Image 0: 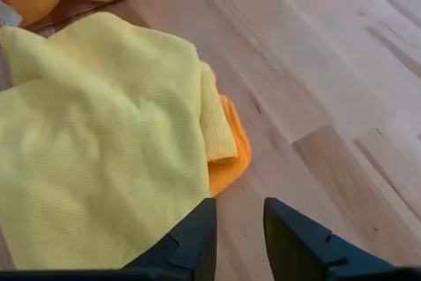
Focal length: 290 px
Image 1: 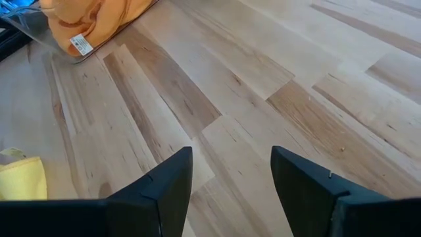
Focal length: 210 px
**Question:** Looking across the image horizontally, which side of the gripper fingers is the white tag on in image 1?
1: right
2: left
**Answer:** 2

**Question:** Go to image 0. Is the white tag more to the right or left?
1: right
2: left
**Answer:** 2

